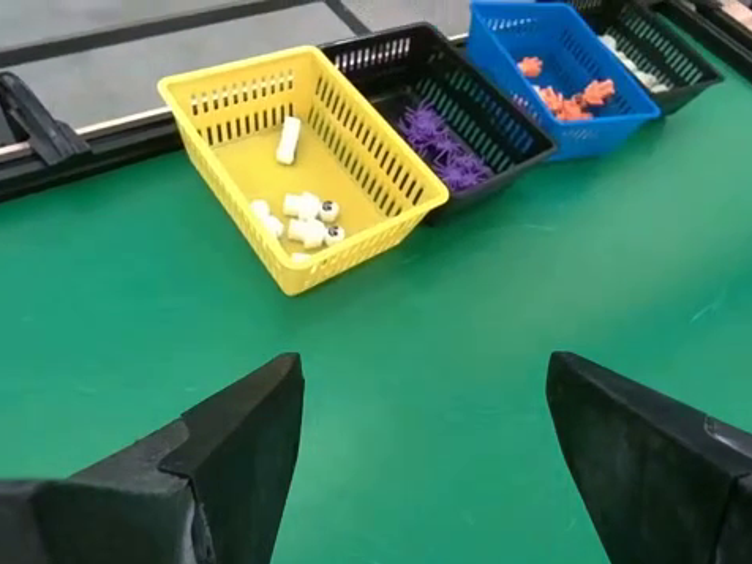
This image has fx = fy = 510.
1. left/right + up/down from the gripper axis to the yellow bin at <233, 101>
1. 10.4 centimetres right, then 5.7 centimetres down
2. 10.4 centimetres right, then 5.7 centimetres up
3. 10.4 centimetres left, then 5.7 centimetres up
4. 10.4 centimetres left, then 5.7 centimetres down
3
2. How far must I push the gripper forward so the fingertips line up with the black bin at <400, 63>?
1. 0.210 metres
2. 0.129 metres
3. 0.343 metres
3
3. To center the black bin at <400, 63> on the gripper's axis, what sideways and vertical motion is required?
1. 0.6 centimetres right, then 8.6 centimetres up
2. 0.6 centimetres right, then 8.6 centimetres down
1
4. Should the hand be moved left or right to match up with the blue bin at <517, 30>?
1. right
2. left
1
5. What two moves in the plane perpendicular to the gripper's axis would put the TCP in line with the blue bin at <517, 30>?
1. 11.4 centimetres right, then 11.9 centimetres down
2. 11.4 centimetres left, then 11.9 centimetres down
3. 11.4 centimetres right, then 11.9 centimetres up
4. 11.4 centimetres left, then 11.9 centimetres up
3
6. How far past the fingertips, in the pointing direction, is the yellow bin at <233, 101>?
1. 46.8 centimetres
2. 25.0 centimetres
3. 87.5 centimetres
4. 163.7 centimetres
2
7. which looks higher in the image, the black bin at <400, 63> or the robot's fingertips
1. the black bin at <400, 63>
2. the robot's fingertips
1
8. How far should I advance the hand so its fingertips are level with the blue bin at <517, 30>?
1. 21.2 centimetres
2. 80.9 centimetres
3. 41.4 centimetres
3
